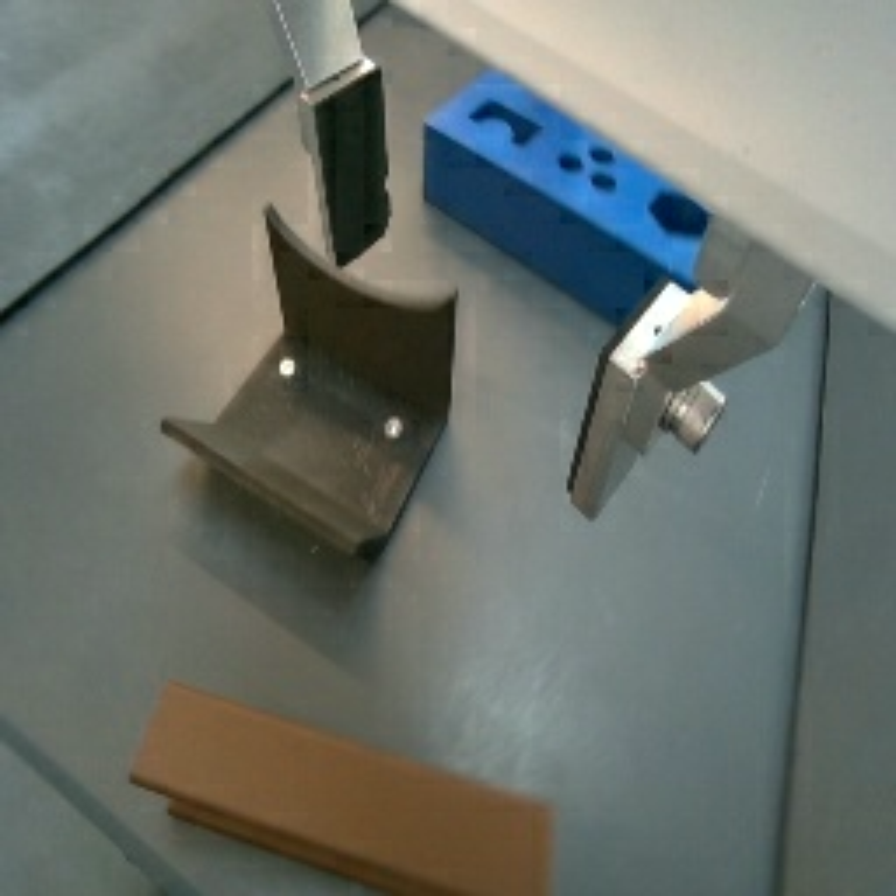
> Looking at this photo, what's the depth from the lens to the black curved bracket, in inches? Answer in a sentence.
The range from the camera to the black curved bracket is 12.8 in.
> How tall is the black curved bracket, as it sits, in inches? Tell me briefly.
The black curved bracket stands 2.5 in high.
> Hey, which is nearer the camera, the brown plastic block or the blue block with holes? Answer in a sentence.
Of the brown plastic block and the blue block with holes, nearest the camera position is the brown plastic block.
